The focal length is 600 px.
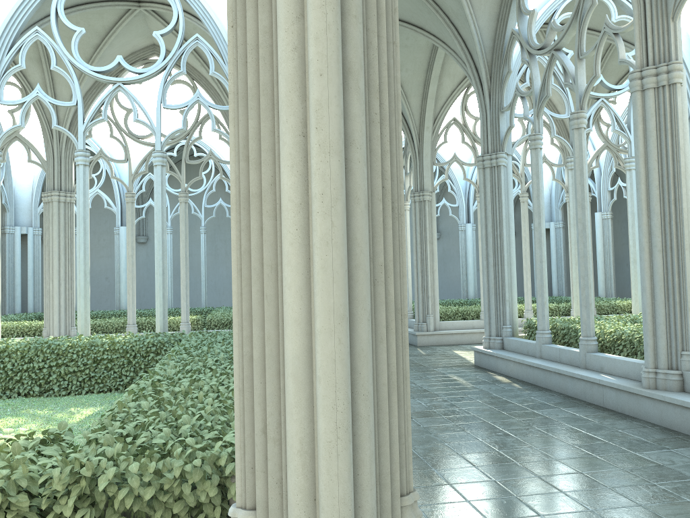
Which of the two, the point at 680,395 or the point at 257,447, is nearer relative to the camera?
the point at 257,447

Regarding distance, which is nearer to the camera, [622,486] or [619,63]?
[622,486]

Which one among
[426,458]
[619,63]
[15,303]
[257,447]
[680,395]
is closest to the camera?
[257,447]

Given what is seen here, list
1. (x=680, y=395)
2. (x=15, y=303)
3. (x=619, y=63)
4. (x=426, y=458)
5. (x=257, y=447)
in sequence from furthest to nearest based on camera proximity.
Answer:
1. (x=15, y=303)
2. (x=619, y=63)
3. (x=680, y=395)
4. (x=426, y=458)
5. (x=257, y=447)

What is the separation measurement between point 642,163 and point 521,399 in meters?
3.46

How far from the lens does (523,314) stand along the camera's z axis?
671 inches

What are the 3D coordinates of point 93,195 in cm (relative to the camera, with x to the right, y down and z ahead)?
(-957, -242, 2271)

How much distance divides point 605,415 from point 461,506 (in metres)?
3.56

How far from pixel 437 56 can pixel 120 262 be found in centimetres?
1419

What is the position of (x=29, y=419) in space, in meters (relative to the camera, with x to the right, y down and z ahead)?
(-3.90, 1.99, 7.39)

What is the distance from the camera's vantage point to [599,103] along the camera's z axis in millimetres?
11997

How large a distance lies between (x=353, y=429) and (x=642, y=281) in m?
5.89

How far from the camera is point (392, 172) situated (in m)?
2.42

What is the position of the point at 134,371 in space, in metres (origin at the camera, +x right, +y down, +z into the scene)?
(-3.31, 1.77, 9.38)

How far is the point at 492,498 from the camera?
4.53 meters

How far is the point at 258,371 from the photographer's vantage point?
2252 mm

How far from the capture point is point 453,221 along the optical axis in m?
29.6

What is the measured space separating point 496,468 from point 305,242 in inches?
153

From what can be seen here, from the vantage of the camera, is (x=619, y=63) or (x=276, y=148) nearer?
(x=276, y=148)

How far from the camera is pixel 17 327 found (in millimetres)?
14578

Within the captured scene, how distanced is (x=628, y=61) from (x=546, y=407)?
4554mm

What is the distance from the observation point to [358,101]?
224 centimetres

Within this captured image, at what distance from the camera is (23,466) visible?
2.53m
